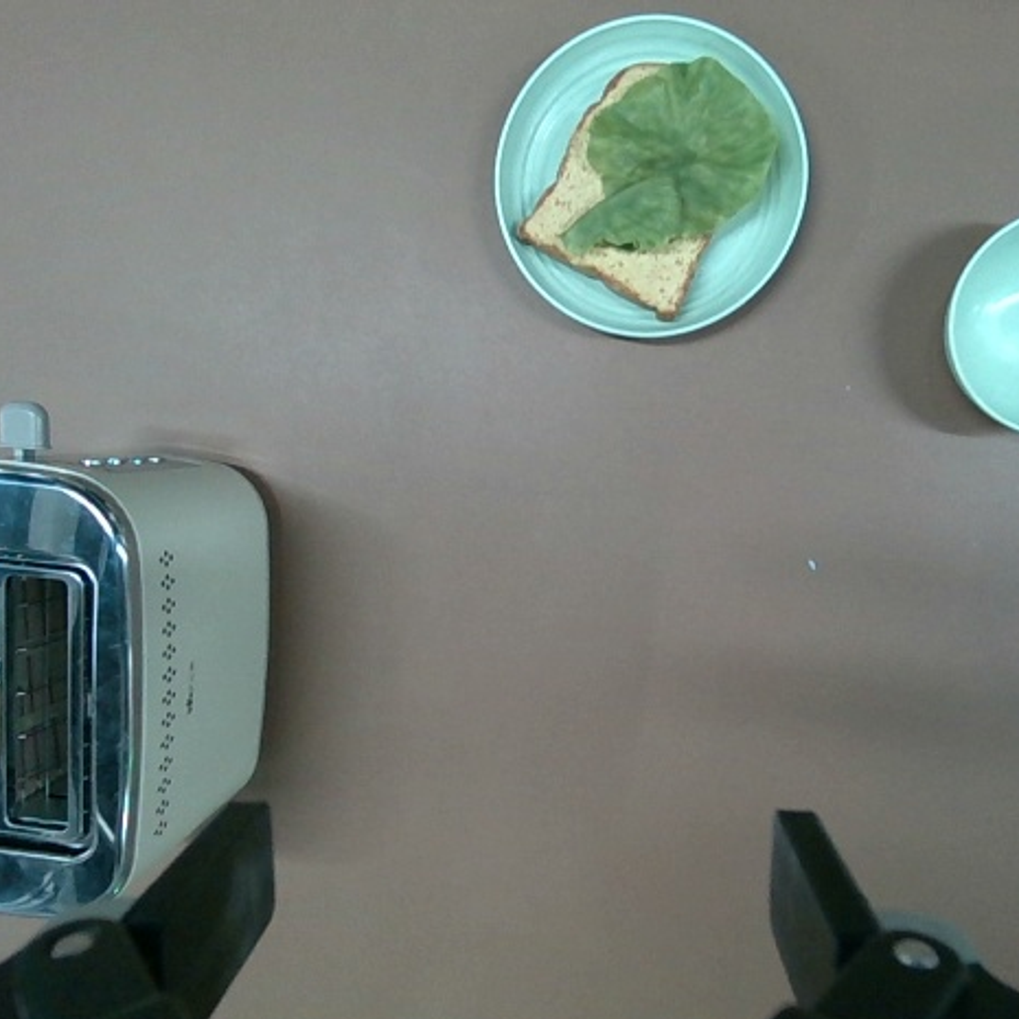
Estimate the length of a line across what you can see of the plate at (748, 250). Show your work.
Physical size ≈ 19.8 cm
Opposite edges: (496, 177), (807, 177)
Size in the image = 807 − 496 = 311 px
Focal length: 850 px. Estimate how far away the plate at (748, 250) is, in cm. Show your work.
Depth = focal length × physical size / size in the image = 850 × 19.8 / 311 = 54.1 cm
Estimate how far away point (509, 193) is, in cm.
55.2
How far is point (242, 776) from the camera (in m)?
0.590
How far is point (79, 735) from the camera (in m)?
0.449
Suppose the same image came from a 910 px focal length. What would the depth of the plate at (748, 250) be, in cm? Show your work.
Depth = focal length × physical size / size in the image = 910 × 19.8 / 311 = 57.9 cm
